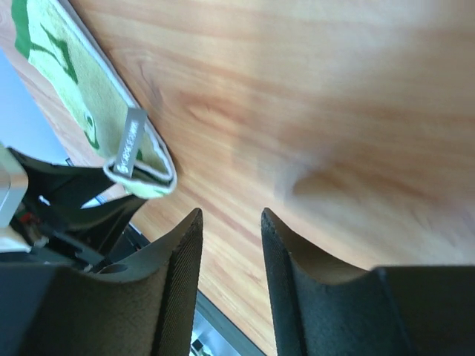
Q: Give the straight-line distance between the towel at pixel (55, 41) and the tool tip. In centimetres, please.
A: about 19.0 cm
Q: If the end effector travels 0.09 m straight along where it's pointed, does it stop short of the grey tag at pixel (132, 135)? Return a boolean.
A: false
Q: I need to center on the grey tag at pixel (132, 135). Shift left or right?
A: left
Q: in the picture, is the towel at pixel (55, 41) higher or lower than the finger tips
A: higher
